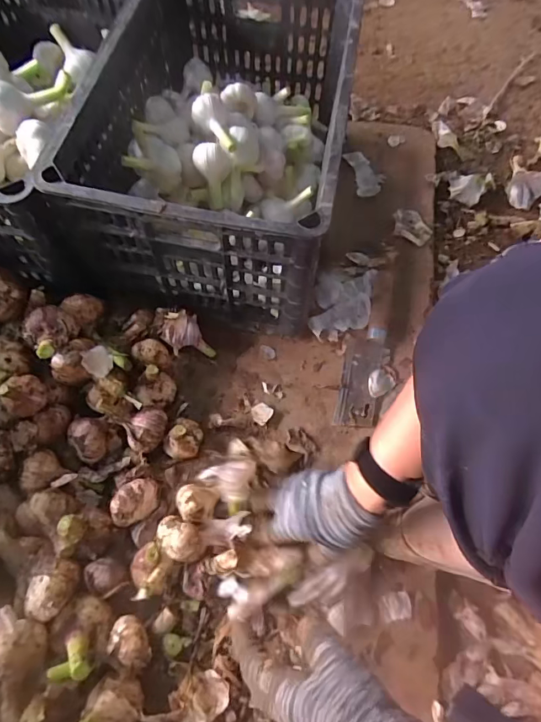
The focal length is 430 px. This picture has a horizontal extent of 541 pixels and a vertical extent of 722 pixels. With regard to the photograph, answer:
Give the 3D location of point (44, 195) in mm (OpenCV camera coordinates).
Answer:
(-221, -162, 425)

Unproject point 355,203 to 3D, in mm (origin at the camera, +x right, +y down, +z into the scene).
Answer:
(139, -257, 703)

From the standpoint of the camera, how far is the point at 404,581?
47.0 cm

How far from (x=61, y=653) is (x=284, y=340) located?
419 mm

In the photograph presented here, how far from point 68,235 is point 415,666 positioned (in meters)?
0.583

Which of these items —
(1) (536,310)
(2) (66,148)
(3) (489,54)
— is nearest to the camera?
(1) (536,310)

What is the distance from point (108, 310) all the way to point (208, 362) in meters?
0.161

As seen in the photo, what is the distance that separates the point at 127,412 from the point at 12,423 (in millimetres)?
122

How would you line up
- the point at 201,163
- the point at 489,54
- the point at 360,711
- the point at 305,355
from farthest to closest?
the point at 489,54 → the point at 305,355 → the point at 201,163 → the point at 360,711

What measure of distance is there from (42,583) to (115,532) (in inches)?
3.07

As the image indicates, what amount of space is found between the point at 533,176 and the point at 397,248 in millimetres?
300

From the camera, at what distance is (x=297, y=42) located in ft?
2.064

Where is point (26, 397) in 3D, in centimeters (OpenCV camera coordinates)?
(-26.3, 3.9, 47.1)

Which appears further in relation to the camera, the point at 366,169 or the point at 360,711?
the point at 366,169

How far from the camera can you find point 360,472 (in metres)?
0.387

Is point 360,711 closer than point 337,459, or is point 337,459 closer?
point 360,711

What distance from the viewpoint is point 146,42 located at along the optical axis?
60.3 cm

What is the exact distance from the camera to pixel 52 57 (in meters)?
0.647

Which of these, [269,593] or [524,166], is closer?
[269,593]

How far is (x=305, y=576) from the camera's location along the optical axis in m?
0.446

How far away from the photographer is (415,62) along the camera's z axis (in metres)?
0.886

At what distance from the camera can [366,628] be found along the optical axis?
0.447 meters

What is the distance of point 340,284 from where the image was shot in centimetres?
63.0
